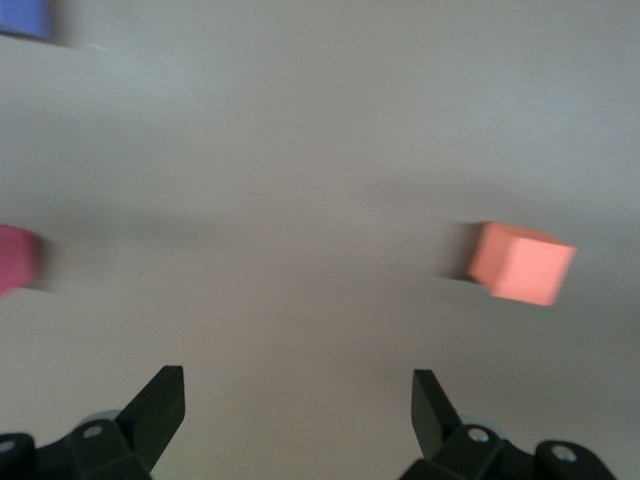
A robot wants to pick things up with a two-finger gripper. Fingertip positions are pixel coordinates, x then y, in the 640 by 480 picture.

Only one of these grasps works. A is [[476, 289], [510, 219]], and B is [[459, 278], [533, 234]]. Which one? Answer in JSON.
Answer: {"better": "A", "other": "finger_hits_object"}

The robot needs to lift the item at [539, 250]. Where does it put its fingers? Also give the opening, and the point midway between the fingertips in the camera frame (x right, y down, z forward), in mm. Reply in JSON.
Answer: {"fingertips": [[510, 300], [536, 222]], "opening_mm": 86, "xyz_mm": [206, 19, 396]}

